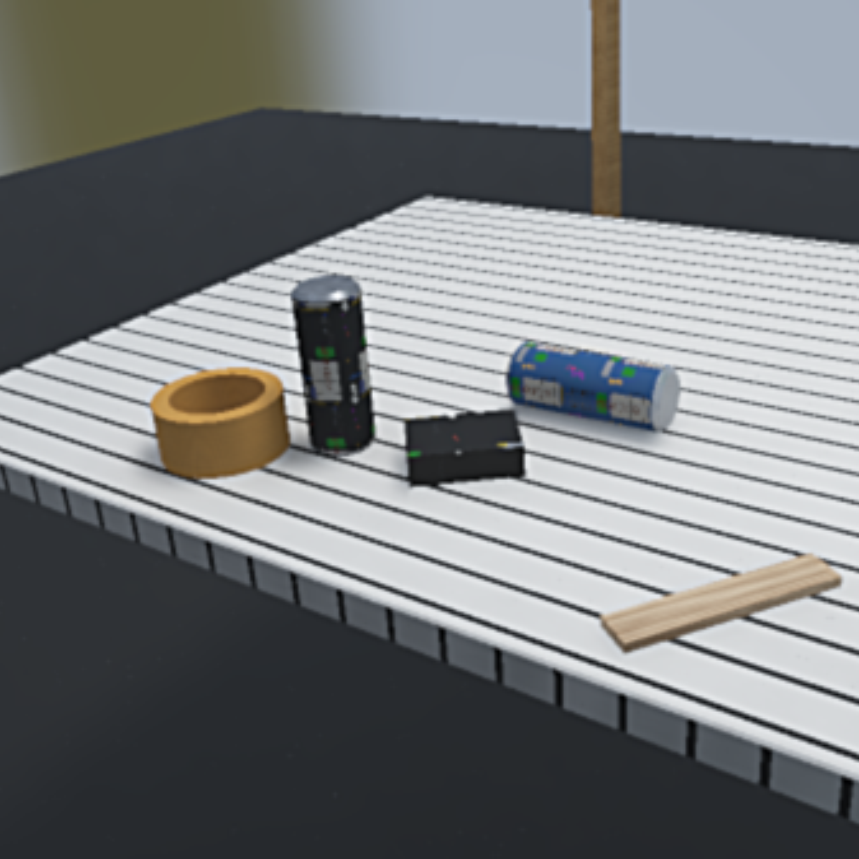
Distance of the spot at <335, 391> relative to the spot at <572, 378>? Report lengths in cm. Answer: 18.7 cm
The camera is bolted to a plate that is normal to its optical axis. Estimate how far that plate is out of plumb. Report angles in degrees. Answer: 26 deg
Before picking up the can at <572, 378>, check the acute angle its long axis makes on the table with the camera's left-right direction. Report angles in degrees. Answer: 32 deg
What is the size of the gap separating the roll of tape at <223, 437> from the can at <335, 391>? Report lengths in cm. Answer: 1.7 cm
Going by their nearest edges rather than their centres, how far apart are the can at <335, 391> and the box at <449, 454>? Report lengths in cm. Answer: 2.6 cm
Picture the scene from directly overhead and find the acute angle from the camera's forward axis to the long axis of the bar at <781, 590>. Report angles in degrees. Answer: 72 deg
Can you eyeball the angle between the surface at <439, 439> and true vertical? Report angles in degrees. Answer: 89 deg
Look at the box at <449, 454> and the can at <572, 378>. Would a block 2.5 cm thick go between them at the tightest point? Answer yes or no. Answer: Yes
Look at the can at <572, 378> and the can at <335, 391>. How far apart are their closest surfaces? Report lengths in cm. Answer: 11.1 cm
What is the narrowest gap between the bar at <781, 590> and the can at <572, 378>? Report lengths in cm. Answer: 18.4 cm
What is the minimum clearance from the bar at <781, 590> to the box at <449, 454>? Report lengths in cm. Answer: 18.1 cm
